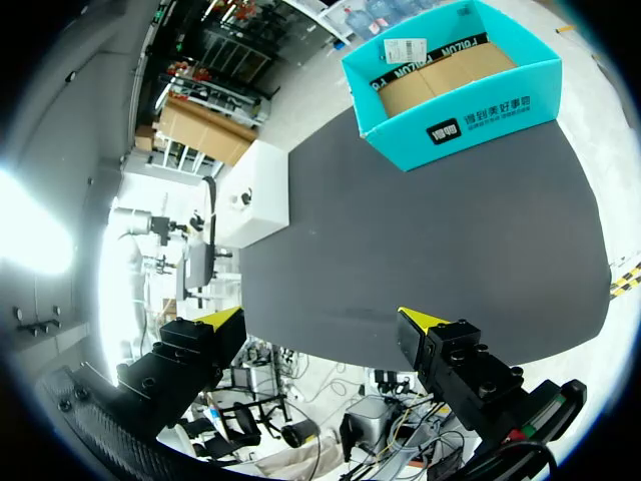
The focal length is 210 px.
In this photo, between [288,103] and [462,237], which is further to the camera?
[288,103]

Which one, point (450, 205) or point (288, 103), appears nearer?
point (450, 205)

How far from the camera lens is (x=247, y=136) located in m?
3.248

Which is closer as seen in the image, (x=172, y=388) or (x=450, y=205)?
(x=172, y=388)

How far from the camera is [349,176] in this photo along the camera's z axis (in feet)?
1.747

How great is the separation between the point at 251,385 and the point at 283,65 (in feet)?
17.199

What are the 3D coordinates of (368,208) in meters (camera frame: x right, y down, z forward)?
(0.105, -0.063, 0.477)

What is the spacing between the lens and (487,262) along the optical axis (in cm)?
27.6

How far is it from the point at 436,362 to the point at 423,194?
0.375 meters

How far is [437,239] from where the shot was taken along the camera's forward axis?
13.83 inches

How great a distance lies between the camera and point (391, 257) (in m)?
0.417

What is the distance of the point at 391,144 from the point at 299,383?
2.003m

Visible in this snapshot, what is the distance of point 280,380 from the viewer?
176.1cm

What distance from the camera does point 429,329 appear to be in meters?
0.081

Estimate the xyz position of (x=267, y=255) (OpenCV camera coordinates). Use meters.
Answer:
(-0.201, 0.069, 0.765)

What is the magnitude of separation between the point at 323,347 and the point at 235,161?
3949mm

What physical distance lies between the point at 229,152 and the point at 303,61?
6.866ft

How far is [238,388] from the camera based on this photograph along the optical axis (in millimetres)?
1572

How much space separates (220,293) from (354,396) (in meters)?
2.912

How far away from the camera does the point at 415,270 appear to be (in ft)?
1.228

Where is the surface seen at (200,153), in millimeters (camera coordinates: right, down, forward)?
(-2871, -1952, 4161)

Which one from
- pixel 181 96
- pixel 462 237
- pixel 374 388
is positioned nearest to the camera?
pixel 462 237

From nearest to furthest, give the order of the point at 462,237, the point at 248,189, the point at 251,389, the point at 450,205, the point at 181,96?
the point at 462,237, the point at 450,205, the point at 248,189, the point at 251,389, the point at 181,96
